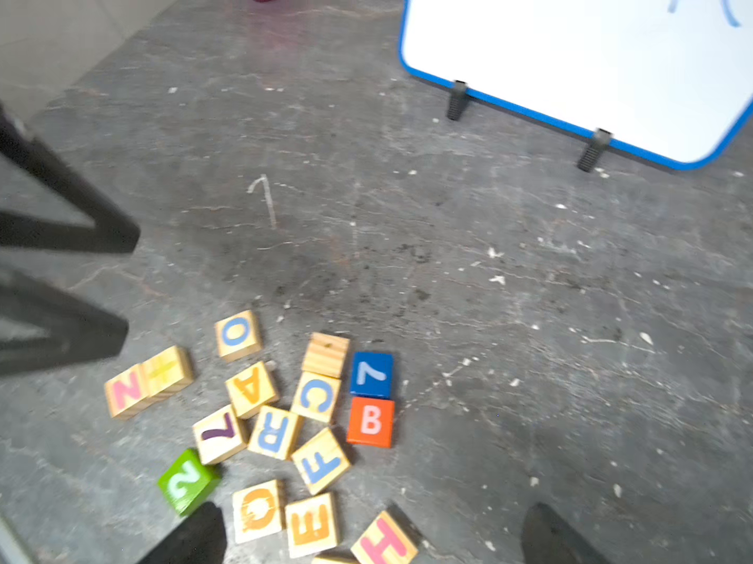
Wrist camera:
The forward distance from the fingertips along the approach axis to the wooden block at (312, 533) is 3.1 inches.
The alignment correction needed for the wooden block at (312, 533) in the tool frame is 1.7 inches to the left and 5.0 inches down.
